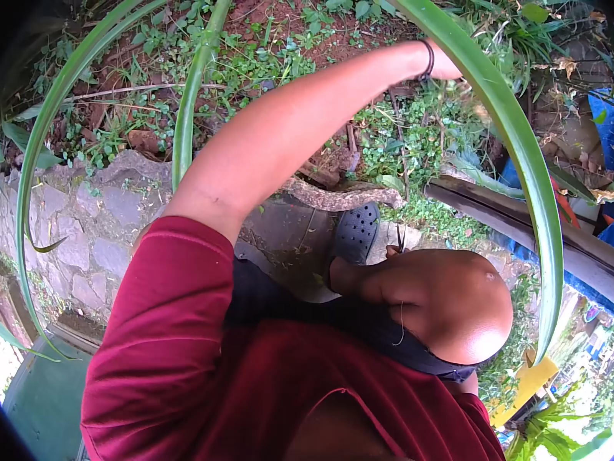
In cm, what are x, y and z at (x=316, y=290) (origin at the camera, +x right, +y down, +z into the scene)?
(2.8, 17.9, 69.4)

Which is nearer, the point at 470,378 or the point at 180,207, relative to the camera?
the point at 180,207

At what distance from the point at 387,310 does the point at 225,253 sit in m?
0.209

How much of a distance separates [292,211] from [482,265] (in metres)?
0.474

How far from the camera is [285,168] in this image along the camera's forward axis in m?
0.209

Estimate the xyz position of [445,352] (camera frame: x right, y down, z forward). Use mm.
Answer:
(134, 120, 178)

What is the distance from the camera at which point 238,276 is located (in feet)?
1.185

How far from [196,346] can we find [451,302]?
22.4 cm

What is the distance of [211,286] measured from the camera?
6.05 inches

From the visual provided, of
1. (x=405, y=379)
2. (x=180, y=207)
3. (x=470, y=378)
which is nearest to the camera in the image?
(x=180, y=207)

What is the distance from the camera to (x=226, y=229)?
18.6 cm

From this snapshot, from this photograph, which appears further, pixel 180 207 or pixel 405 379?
pixel 405 379

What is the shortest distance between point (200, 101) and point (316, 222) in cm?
40.9

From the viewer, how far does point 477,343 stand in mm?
156

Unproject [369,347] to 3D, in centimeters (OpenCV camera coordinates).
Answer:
(8.3, 15.8, 28.3)

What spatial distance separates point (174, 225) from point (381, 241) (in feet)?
1.878

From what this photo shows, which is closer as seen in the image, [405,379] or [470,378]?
[405,379]

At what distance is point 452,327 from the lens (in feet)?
0.578

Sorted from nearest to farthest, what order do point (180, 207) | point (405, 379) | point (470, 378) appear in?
point (180, 207)
point (405, 379)
point (470, 378)

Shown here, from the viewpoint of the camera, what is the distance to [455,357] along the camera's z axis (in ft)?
0.558

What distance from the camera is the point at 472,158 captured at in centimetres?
43.9

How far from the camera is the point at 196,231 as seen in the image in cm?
15.9

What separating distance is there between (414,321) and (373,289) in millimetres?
100
